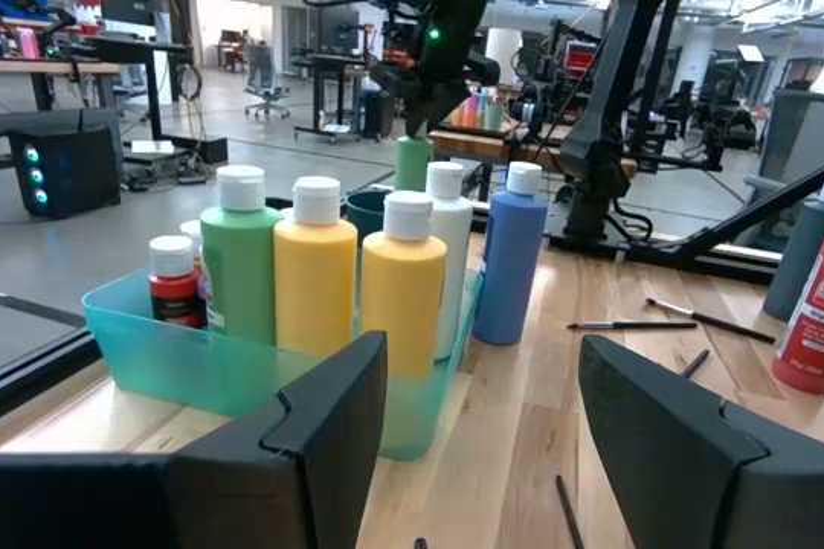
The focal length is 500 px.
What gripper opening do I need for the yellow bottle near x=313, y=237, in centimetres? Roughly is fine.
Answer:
5 cm
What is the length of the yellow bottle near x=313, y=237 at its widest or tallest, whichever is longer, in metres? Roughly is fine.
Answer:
0.11 m
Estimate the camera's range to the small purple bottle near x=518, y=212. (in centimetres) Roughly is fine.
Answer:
42 cm
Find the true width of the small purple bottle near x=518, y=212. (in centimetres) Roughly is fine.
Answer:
4 cm
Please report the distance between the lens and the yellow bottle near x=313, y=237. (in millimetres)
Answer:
286 mm
